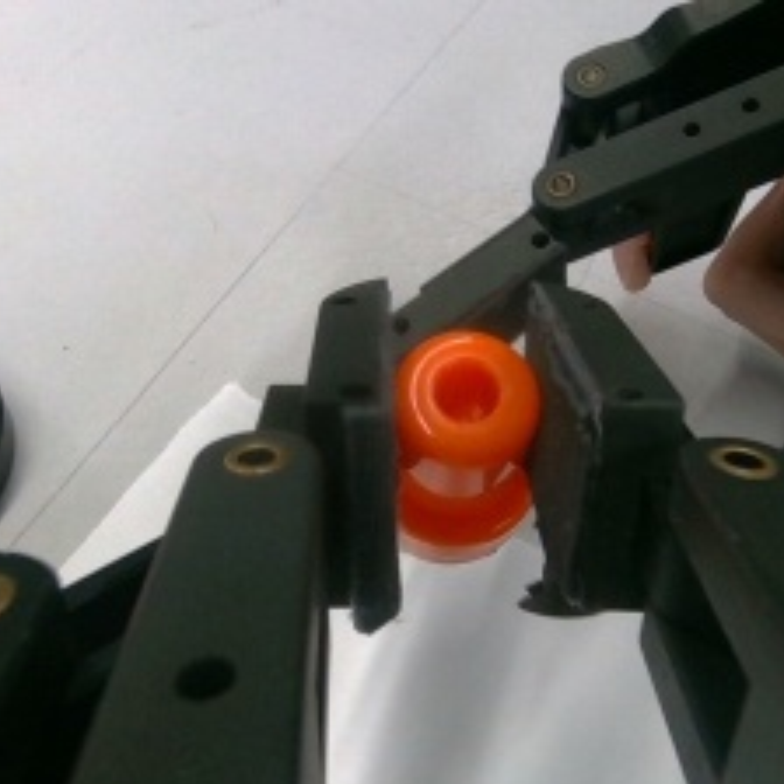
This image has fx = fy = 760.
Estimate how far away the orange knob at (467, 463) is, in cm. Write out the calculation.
Real size ≈ 3.2 cm
Endpoints: (467, 334), (467, 558)
Size in the image = 558 − 334 = 224 px
Distance from the camera = focal length × real size ÷ size in the image = 760 × 3.2 ÷ 224 = 10.9 cm
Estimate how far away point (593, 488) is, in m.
0.086
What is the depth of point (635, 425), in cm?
8.4
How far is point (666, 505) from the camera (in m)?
0.083
